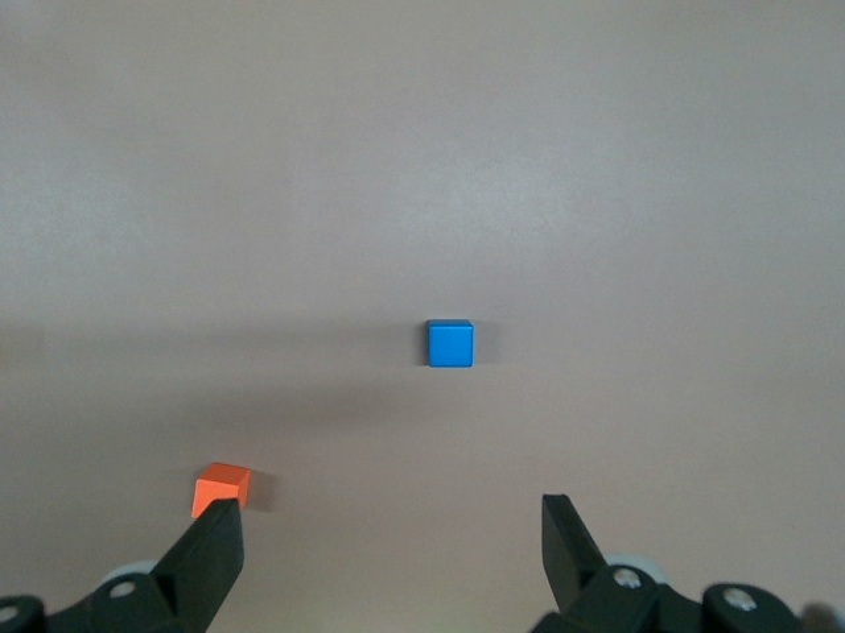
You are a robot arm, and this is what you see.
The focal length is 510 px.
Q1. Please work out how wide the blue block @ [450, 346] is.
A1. about 5.1 cm

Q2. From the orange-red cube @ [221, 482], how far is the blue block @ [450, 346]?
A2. about 31.4 cm

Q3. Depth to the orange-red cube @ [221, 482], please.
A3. about 59.8 cm

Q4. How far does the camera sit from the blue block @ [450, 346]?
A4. about 57.8 cm

